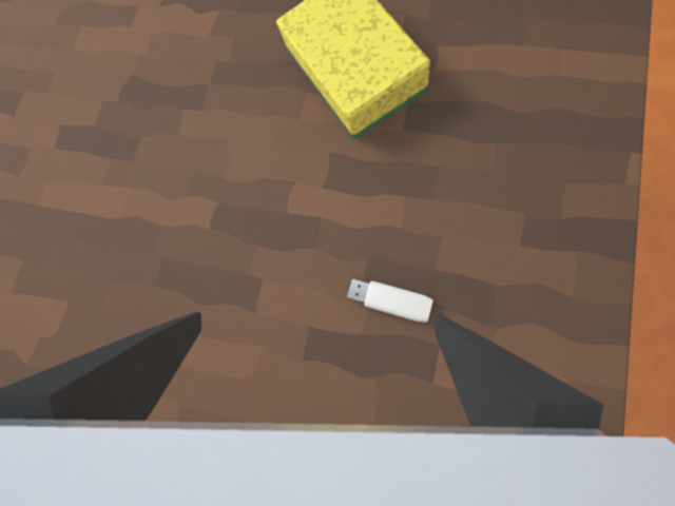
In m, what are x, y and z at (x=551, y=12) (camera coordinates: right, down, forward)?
(0.147, -0.166, 0.259)

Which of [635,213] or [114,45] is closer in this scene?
[635,213]

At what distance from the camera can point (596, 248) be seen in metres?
0.22

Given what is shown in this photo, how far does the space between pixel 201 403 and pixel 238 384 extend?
2.8 centimetres

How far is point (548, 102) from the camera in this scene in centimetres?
24.6

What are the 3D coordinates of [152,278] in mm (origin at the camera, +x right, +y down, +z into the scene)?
(-133, 19, 270)

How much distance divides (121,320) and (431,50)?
293 mm

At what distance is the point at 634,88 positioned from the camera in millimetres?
239

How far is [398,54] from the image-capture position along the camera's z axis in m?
0.24

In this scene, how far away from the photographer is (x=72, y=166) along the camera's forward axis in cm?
30.3

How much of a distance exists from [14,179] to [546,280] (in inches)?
16.09

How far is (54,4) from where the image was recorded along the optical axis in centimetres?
34.6

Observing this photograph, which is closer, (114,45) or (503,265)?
(503,265)

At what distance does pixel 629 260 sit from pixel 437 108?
0.495 feet

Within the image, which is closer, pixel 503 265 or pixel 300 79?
pixel 503 265

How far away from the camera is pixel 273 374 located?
0.788 ft

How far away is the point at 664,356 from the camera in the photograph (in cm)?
93.3
